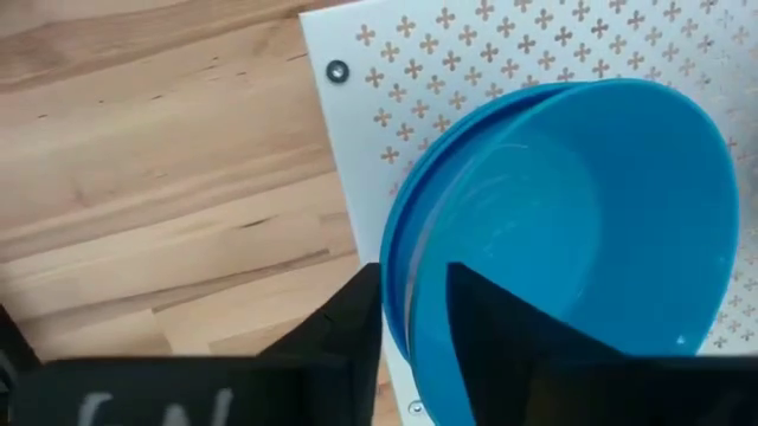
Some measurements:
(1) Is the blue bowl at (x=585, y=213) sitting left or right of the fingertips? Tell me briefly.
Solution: right
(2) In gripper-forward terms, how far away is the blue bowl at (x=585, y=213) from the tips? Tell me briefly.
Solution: 0.062 m in the pointing direction.
